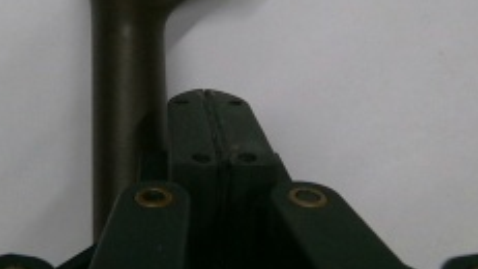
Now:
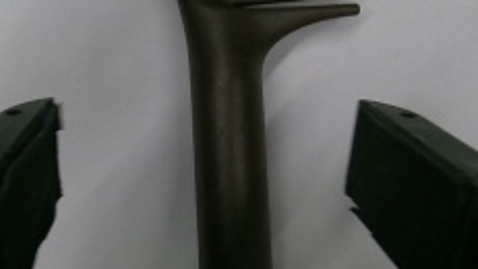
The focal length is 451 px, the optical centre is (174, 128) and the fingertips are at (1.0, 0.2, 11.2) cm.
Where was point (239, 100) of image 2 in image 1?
[139, 48]
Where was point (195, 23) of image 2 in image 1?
out of view
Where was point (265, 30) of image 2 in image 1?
out of view
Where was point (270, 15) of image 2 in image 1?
out of view
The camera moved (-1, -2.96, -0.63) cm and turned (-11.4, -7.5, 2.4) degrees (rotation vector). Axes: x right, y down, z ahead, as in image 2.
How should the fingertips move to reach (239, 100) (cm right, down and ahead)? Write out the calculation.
Same point in image 1: (139, 48)
Lens distortion: small
Corrected for the turn = (139, 48) rotated by (11.4, 7.5, -2.4) degrees = (193, -49)
Shift in y = -49 − 100 = -149 px
Pixels from centre = -49 − 128 = -177 px
Depth = (focal length × move down − pixels from centre × move ahead) ÷ shift = (451 × (-2.96) − (-177) × (-0.63)) ÷ (-149) = (-1334.96 − 111.51) ÷ (-149) = -1446.47 ÷ (-149) = 9.7 cm
Right of the camera = (x − centre x) × depth ÷ focal length = (239 − 174) × 9.7 ÷ 451 = 1.4 cm
Down from the camera = (y − centre y) × depth ÷ focal length = (100 − 128) × 9.7 ÷ 451 = -0.6 cm
From the fingertips = (right, down, depth) − fingertips = (1.4, -0.6, 9.7) − (1.0, 0.2, 11.2) = (0.4, -0.8, -1.5) cm
Between the fingers? maybe
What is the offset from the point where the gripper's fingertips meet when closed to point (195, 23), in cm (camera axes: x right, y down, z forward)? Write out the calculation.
Same point in image 1: out of view, so can't triangulate
Depth ≈ 10.3 cm
Right of the camera = (x − centre x) × depth ÷ focal length = (195 − 174) × 10.3 ÷ 451 = 0.5 cm
Down from the camera = (y − centre y) × depth ÷ focal length = (23 − 128) × 10.3 ÷ 451 = -2.4 cm
From the fingertips = (right, down, depth) − fingertips = (0.5, -2.4, 10.3) − (1.0, 0.2, 11.2) = (-0.5, -2.6, -0.9) cm
Between the fingers? no
